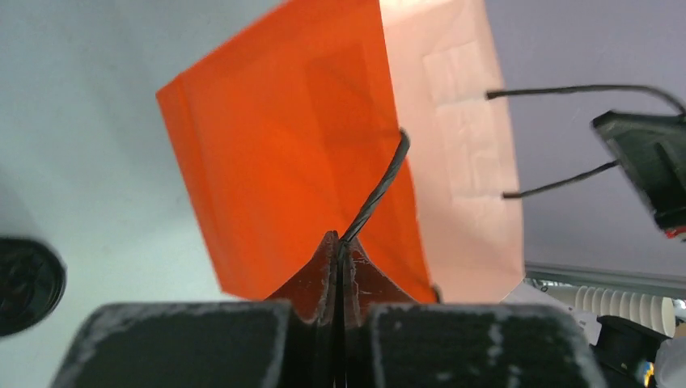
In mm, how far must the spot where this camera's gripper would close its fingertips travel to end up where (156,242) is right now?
398

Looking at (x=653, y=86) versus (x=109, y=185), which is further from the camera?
(x=653, y=86)

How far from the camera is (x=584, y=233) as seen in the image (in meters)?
0.736

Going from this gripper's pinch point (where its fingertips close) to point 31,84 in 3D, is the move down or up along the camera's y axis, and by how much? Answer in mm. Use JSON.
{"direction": "up", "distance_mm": 146}

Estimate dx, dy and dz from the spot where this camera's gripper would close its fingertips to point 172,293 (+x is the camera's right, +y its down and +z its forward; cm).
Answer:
(-23.0, 11.5, 31.5)

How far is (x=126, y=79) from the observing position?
0.450m

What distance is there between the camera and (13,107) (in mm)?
389

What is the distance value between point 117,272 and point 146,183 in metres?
0.118

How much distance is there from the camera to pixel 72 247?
40.9 cm

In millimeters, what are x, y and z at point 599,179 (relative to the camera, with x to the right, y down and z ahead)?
(485, -30, 654)

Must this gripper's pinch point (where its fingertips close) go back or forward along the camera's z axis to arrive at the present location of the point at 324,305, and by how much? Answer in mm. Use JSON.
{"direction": "back", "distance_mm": 78}

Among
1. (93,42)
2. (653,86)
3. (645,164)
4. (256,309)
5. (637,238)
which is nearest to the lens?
(256,309)

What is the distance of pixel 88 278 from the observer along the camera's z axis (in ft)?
1.366

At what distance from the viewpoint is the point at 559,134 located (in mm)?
663

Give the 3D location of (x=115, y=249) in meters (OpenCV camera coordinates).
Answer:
(-0.288, 0.068, 0.433)

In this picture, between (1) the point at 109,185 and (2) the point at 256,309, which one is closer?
(2) the point at 256,309

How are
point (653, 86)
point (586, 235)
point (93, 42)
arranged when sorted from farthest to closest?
1. point (586, 235)
2. point (653, 86)
3. point (93, 42)

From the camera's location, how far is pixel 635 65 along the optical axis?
20.74 inches

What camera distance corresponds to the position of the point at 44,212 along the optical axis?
0.398 meters

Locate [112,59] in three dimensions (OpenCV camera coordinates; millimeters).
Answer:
(-298, -175, 442)

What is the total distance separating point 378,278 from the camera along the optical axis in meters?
0.090

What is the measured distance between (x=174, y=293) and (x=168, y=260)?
4.4cm

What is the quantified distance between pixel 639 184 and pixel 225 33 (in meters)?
0.533

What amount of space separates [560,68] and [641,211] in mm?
306

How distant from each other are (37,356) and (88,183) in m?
0.201

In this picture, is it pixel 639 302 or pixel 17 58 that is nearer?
pixel 17 58

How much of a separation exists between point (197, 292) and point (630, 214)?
0.768 meters
